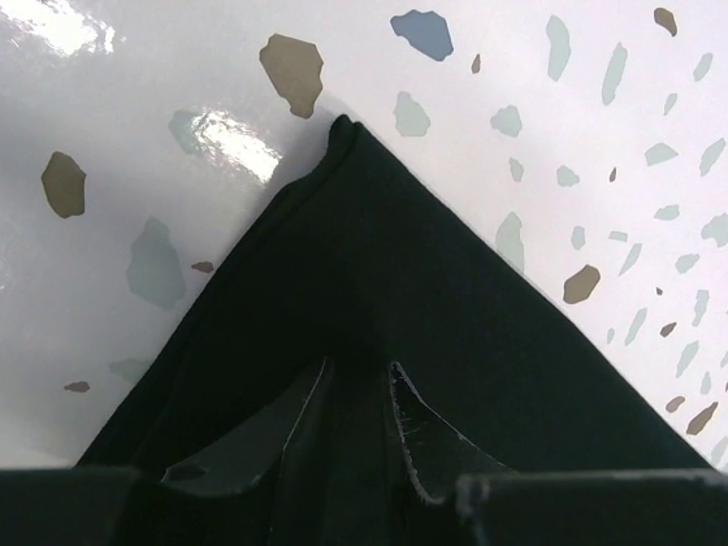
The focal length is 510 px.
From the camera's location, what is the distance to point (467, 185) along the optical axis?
0.512 feet

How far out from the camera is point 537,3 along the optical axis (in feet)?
0.49

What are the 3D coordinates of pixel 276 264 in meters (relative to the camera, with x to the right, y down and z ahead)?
(-0.024, -0.002, 0.140)

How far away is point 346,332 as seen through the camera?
156mm

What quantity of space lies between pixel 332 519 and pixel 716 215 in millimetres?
203

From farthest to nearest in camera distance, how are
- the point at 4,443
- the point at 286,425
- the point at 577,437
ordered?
the point at 577,437, the point at 4,443, the point at 286,425

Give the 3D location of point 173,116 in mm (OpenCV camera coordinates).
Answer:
(-44, -36, 118)

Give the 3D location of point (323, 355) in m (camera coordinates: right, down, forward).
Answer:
(-0.012, 0.025, 0.156)

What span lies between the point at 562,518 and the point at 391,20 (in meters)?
0.13

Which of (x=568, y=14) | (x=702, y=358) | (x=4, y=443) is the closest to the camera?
(x=4, y=443)

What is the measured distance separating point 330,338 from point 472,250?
5.3cm

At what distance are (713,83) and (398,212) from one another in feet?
0.47

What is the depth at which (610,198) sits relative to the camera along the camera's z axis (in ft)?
0.60

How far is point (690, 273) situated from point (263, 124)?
0.20 m

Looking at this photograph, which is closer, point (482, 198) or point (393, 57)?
point (393, 57)

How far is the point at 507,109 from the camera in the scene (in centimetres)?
15.4

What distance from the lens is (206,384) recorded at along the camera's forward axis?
14.2cm

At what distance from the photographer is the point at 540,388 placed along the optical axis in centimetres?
19.5

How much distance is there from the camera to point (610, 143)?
176 millimetres

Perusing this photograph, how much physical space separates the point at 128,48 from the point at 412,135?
7.3 cm

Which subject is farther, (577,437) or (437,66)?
(577,437)

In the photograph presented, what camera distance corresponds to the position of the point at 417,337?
16.6 cm

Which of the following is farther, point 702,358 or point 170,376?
point 702,358
